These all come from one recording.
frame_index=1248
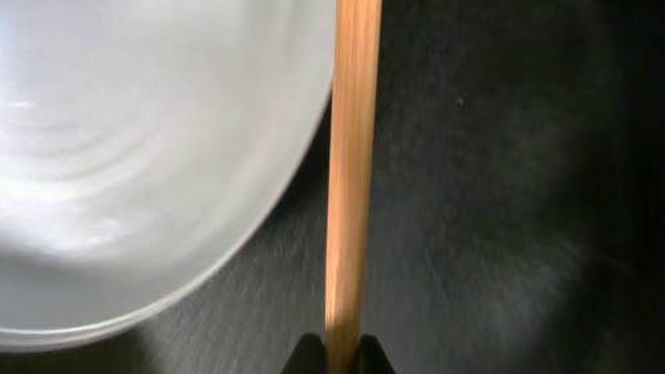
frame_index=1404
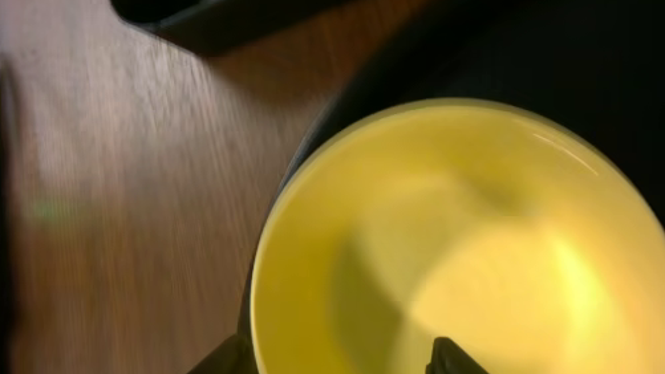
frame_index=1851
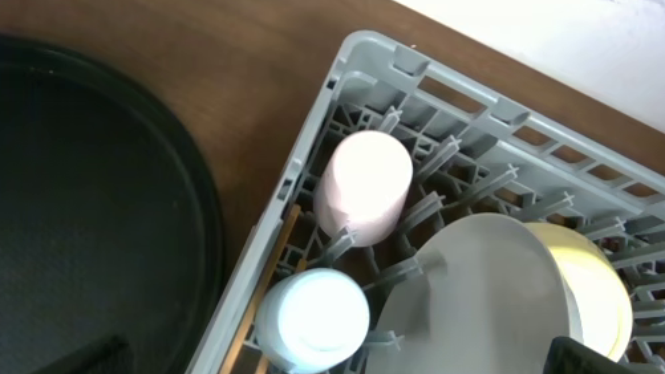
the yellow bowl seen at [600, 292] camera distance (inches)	10
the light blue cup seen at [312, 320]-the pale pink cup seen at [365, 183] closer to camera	light blue cup
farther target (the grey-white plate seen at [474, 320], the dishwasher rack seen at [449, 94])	dishwasher rack
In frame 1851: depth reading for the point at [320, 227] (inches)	14
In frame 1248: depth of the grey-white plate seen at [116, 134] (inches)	5
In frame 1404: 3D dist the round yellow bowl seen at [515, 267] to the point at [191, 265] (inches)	6
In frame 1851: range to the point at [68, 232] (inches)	13
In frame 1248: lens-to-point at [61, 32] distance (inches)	5
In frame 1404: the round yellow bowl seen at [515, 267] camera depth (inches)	6
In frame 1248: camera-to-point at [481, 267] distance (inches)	4
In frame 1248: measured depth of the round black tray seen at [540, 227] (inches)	4
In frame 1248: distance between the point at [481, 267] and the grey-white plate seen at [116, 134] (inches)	4
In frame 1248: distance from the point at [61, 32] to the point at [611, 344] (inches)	7
